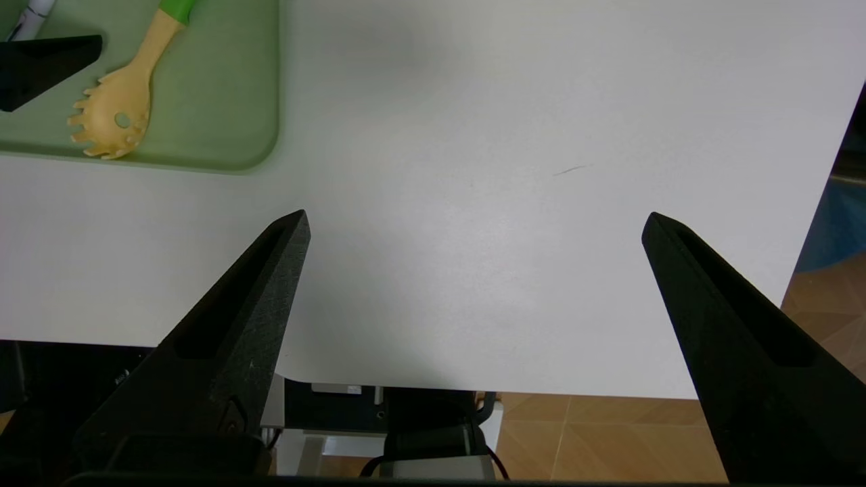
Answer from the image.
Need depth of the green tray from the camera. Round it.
29 cm

